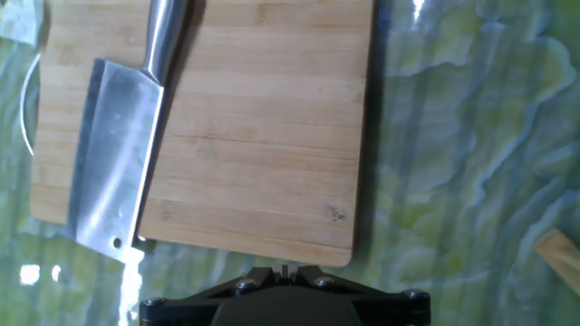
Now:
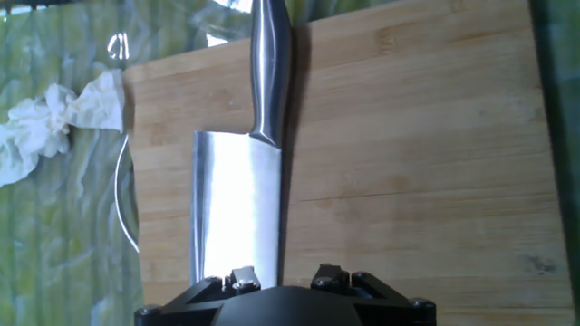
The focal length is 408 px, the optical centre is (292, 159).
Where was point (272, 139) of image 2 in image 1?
[157, 78]
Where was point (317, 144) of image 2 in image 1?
[195, 90]
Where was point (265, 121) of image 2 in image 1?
[153, 61]
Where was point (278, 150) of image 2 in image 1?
[161, 89]
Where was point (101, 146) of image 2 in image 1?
[18, 57]
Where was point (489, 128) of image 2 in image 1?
[323, 102]
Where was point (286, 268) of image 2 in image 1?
[151, 189]
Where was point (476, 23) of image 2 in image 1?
[331, 15]
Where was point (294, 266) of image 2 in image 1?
[158, 189]
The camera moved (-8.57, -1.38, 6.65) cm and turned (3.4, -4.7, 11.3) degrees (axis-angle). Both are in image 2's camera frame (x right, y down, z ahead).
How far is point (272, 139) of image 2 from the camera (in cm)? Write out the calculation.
Same point in image 1: (157, 78)
Lens distortion: small
Corrected for the turn = (157, 78) rotated by (-3.4, 4.7, -11.3) degrees = (184, 128)
Shift in x = 184 - 272 = -88 px
Pixels from centre = 184 - 292 = -108 px
Depth = (focal length · move right - pixels from centre · move ahead) / shift = (408 · (-8.57) - (-108) · 6.65) / (-88) = (-3496.56 - (-718.2)) / (-88) = -2778.36 / (-88) = 31.6 cm
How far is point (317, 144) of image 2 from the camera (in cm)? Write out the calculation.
Same point in image 1: (195, 90)
Lens distortion: small
Corrected for the turn = (195, 90) rotated by (-3.4, 4.7, -11.3) degrees = (221, 132)
Shift in x = 221 - 317 = -96 px
Pixels from centre = 221 - 292 = -71 px
Depth = (focal length · move right - pixels from centre · move ahead) / shift = (408 · (-8.57) - (-71) · 6.65) / (-96) = (-3496.56 - (-472.15)) / (-96) = -3024.41 / (-96) = 31.5 cm
